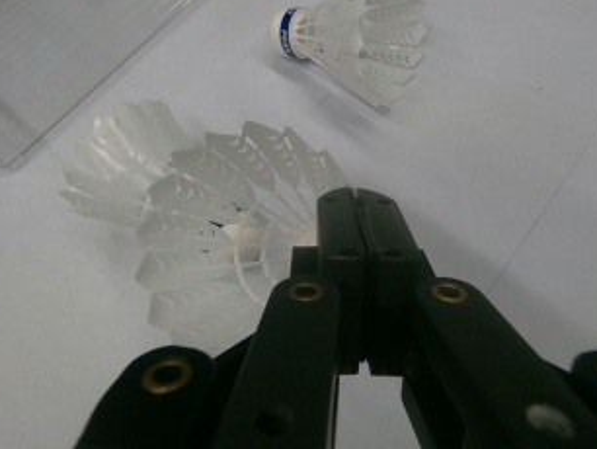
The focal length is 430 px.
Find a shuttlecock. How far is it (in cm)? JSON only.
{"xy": [358, 34], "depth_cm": 17.6}
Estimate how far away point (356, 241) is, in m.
0.09
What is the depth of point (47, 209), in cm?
22.8
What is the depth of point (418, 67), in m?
0.22
